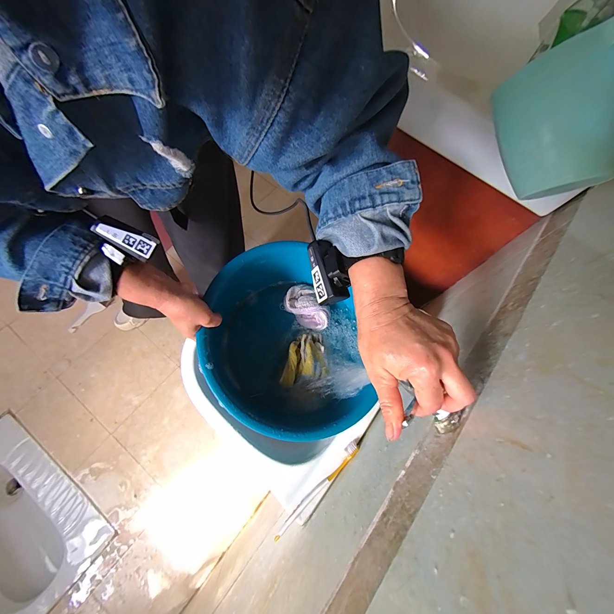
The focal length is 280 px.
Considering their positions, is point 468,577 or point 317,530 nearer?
point 468,577

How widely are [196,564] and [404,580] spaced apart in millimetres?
1009

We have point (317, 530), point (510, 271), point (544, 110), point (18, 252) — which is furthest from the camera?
point (510, 271)

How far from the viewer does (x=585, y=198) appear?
36.5cm

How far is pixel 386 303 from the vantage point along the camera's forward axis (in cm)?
26.1

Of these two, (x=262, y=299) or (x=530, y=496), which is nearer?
(x=530, y=496)

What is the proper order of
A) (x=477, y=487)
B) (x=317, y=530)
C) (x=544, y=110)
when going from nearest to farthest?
(x=477, y=487) → (x=544, y=110) → (x=317, y=530)

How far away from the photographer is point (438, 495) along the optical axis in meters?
0.215

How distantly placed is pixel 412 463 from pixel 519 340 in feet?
0.524

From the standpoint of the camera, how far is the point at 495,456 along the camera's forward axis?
0.633 ft

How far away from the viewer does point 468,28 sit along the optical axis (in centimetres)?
69.0

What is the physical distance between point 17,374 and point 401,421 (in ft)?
4.614

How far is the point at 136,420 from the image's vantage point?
3.267 ft

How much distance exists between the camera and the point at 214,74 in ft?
0.628

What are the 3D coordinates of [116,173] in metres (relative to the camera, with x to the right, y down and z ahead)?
(-0.179, -0.125, 0.262)

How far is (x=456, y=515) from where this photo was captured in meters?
0.186

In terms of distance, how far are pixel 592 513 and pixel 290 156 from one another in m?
0.285

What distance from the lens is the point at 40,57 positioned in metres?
0.156

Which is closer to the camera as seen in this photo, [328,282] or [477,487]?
[477,487]

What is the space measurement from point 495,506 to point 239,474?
3.281 ft

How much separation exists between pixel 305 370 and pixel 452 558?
15.03 inches

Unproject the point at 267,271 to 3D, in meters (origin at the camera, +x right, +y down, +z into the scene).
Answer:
(-0.081, -0.074, 0.577)

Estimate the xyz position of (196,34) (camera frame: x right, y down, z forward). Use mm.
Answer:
(-65, -160, 164)
